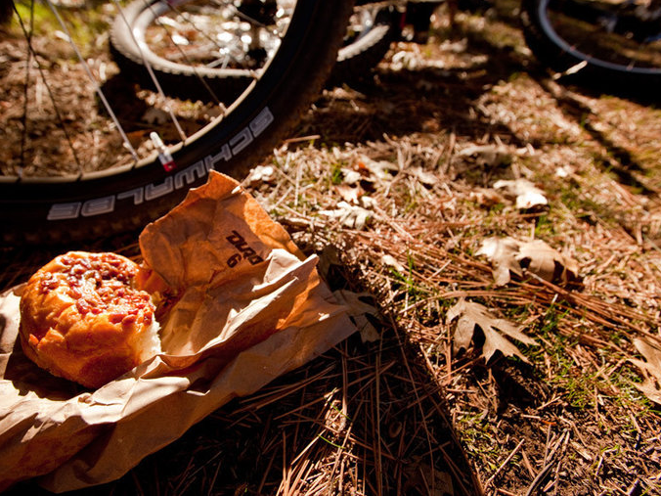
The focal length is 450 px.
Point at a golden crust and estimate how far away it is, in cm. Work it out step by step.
Pixel: (85, 317)
Opposite edges: (48, 263), (123, 373)
Size in the image = sqrt((123 - 48)^2 + (373 - 263)^2) = 133 px
True size ≈ 9.5 cm
Distance = focal length * true size / size in the image = 450 * 9.5 / 133 = 32.1 cm
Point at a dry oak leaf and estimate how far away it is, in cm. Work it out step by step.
Pixel: (527, 260)
Opposite edges: (478, 250), (578, 270)
Size in the image = sqrt((578 - 478)^2 + (270 - 250)^2) = 102 px
True size ≈ 10.0 cm
Distance = focal length * true size / size in the image = 450 * 10.0 / 102 = 44.1 cm
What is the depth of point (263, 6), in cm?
58.3
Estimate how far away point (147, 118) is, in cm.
61.5
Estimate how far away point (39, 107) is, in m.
0.612
